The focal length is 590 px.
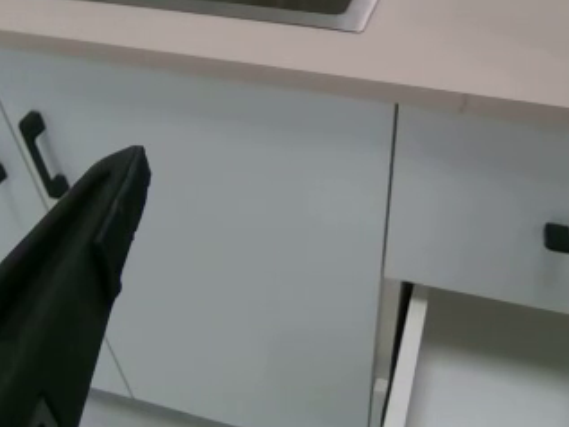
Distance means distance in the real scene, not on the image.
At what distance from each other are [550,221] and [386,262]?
0.163m

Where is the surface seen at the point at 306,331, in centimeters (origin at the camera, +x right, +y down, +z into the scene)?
(2.7, 14.0, 70.1)

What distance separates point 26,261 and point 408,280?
1.721ft

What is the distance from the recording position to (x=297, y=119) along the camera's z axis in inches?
19.37

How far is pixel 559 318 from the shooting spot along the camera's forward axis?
0.737m

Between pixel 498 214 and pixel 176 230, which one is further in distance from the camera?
pixel 176 230

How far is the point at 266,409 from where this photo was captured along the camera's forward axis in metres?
0.866

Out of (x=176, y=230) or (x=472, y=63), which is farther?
(x=176, y=230)

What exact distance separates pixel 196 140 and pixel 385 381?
381 mm

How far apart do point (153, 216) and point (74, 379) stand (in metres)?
0.556

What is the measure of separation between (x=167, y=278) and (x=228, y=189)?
192 millimetres

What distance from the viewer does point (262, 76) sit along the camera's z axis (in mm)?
455

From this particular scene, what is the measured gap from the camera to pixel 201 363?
832mm

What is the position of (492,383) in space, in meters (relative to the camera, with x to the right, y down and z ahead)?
(0.253, 0.206, 0.691)

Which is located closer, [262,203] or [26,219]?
[262,203]

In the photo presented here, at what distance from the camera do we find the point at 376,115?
46.4cm

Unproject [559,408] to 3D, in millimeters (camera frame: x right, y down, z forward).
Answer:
(323, 229, 662)

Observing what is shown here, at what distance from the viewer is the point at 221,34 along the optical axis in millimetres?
487

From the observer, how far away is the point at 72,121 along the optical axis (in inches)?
22.93

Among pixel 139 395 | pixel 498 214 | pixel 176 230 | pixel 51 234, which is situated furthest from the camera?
pixel 139 395

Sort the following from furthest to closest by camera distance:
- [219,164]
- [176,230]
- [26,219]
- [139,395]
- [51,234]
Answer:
[139,395], [26,219], [176,230], [219,164], [51,234]

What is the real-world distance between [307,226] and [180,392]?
18.14 inches

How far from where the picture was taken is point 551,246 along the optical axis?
0.473m
